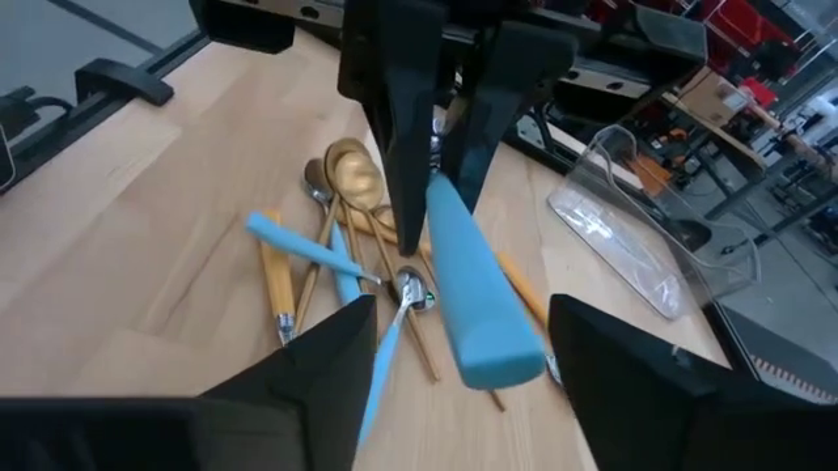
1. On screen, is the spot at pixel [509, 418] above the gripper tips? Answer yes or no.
no
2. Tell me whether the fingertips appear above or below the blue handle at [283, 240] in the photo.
below
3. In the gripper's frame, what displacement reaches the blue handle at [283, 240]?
left: 10.5 cm; down: 4.7 cm; forward: 17.0 cm
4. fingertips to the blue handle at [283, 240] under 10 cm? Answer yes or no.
no
